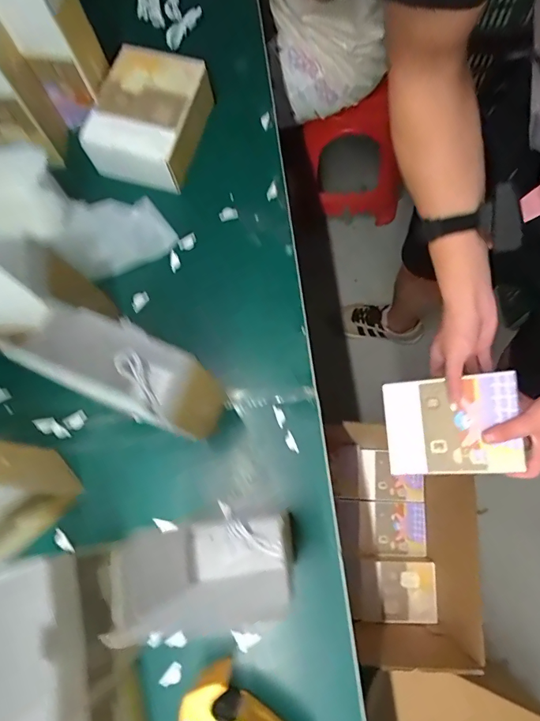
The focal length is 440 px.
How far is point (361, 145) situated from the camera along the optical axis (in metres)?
1.329

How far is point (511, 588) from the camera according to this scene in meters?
1.121

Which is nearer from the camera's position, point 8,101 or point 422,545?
point 8,101

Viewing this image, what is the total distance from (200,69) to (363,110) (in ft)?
1.967

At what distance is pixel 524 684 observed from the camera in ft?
3.282

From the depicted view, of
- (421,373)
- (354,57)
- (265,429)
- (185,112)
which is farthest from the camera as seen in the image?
(421,373)

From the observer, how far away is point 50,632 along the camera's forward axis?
34.4cm

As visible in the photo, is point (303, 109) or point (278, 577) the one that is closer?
point (278, 577)

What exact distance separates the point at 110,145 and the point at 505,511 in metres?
1.276

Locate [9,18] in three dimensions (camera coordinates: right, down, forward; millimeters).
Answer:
(-335, -447, 637)

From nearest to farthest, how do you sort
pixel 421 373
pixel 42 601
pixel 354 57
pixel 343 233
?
pixel 42 601
pixel 354 57
pixel 421 373
pixel 343 233

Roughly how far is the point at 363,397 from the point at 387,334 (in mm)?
197

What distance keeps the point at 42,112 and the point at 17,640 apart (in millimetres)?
583

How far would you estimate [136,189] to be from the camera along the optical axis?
2.377ft

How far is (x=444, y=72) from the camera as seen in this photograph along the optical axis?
1.296 feet

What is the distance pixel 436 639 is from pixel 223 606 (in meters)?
0.508

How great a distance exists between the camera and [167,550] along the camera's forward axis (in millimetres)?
480

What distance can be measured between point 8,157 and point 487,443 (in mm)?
630

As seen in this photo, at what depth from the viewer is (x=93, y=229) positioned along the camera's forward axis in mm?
548

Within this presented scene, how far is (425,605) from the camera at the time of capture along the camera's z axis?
2.795ft

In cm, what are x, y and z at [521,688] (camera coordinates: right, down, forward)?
(62.8, 81.7, 99.5)

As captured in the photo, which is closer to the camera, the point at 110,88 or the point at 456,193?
the point at 456,193

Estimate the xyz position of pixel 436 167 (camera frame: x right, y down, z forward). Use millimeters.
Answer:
(174, -197, 443)
